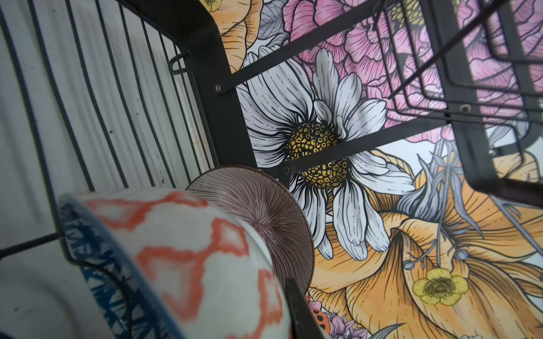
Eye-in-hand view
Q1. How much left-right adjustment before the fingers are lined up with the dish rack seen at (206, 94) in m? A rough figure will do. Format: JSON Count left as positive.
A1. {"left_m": 0.06}

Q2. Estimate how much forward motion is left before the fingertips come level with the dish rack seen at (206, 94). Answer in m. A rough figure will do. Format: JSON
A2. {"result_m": 0.16}

